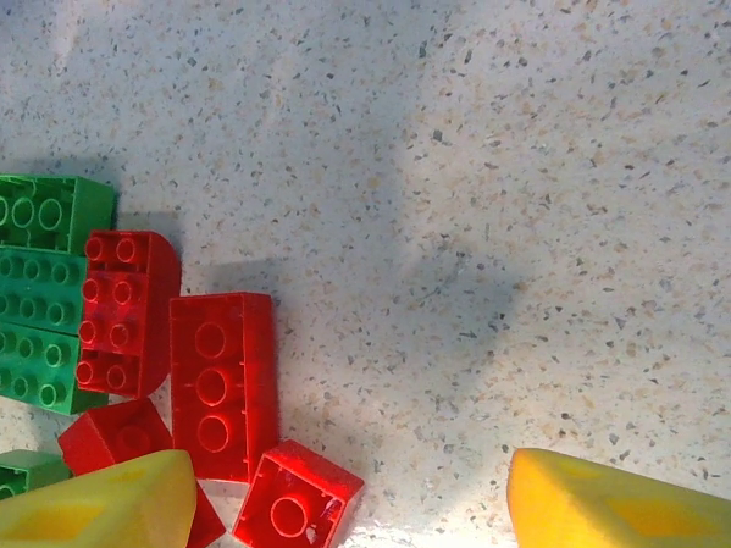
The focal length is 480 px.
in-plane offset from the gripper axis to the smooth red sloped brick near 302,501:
1cm left, then 5cm down
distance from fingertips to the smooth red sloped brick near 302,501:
7cm
